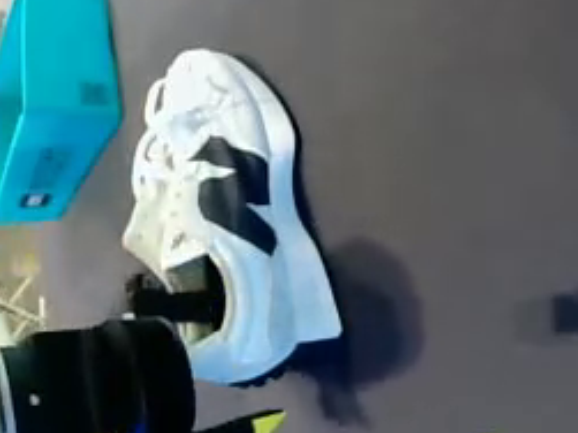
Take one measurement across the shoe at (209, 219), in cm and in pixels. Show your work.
Actual size ~ 13.5 cm
Endpoints: (123, 240), (293, 199)
Apparent size = sqrt((293 - 123)**2 + (240 - 199)**2) = 175 px
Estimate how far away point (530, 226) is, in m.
0.249
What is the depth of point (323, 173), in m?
0.358
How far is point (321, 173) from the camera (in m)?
0.361
